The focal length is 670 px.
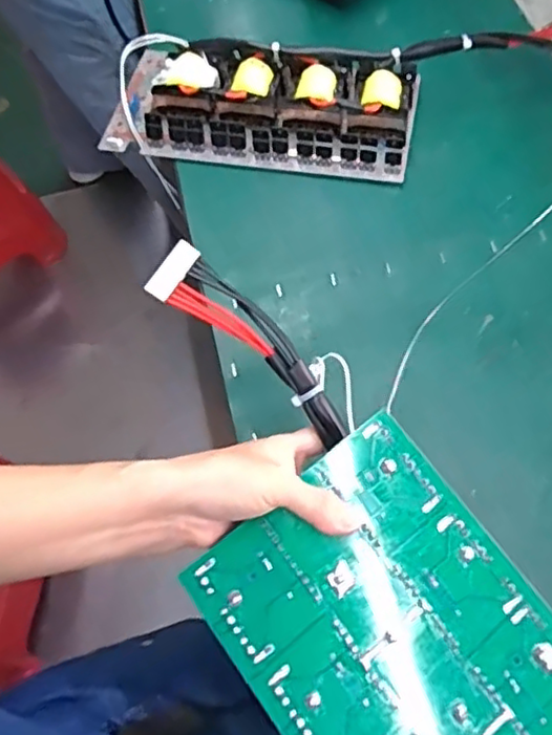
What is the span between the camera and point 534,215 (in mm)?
546

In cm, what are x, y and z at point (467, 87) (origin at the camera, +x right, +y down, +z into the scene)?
(19.1, -28.0, 63.1)

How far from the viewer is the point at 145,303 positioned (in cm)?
143.0

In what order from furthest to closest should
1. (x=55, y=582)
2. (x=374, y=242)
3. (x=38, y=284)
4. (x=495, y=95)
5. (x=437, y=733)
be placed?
(x=38, y=284) → (x=55, y=582) → (x=495, y=95) → (x=374, y=242) → (x=437, y=733)

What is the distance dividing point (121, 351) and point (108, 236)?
0.263 meters

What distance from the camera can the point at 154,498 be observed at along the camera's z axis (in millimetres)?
363

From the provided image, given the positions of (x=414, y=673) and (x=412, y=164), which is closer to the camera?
(x=414, y=673)

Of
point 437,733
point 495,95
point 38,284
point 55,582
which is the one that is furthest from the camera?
point 38,284

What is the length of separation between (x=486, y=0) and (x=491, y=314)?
1.412 feet

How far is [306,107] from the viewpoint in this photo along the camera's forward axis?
0.594 m

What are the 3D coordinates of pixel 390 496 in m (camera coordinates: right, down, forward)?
(0.064, 0.069, 0.377)

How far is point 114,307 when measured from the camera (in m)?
1.476

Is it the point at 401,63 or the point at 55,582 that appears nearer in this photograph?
the point at 401,63

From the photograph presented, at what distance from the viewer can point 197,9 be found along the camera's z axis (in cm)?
73.0

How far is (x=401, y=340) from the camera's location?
515 mm

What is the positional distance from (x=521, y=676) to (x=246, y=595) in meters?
0.144

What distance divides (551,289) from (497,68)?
10.50 inches

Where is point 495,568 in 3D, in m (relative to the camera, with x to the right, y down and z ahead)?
(0.117, 0.105, 0.364)

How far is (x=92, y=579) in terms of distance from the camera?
3.435 feet

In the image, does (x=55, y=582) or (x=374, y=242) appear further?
(x=55, y=582)

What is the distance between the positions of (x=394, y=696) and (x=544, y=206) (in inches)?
15.58

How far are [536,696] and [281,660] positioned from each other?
0.419 feet

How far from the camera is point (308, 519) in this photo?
36.4 centimetres
